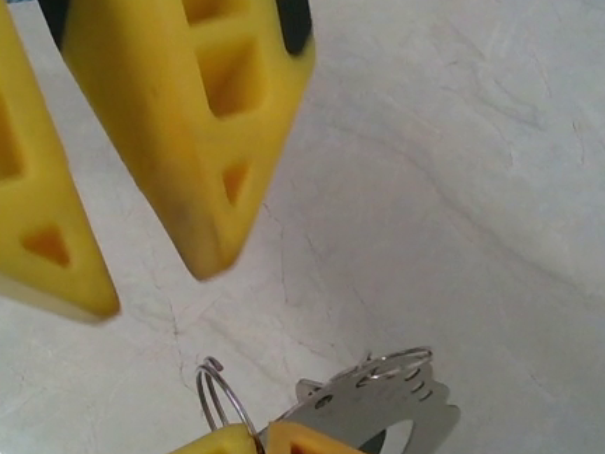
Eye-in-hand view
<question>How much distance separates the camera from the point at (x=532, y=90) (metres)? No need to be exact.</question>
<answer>0.49 m or so.</answer>
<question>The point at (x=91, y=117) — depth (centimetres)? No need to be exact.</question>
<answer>43 cm from the camera.</answer>
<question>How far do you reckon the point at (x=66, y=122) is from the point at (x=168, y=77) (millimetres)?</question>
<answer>About 384 mm, straight-line.</answer>
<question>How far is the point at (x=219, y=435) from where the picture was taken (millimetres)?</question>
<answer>It's 83 mm away.</answer>
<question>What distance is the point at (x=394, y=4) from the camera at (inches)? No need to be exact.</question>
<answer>About 23 in from the camera.</answer>
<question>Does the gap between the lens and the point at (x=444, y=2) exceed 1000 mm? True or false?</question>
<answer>False.</answer>
